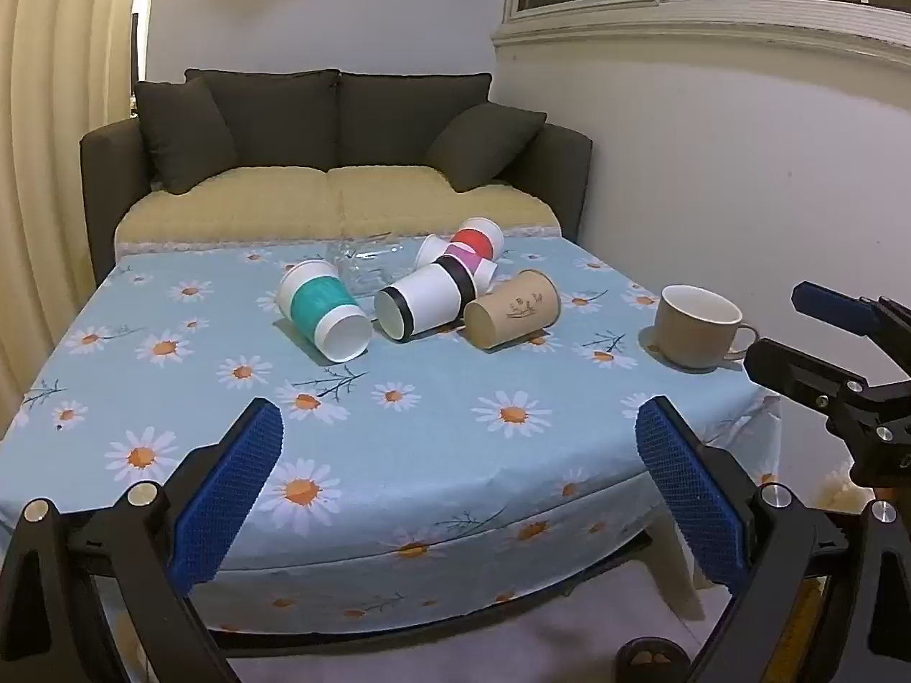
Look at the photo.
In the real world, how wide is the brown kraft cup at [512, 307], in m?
0.061

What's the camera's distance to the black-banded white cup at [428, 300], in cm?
45.0

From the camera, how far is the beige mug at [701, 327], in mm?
415

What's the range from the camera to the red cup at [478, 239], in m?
0.613

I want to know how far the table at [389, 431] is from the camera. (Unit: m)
0.332

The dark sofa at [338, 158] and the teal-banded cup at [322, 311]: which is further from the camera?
dark sofa

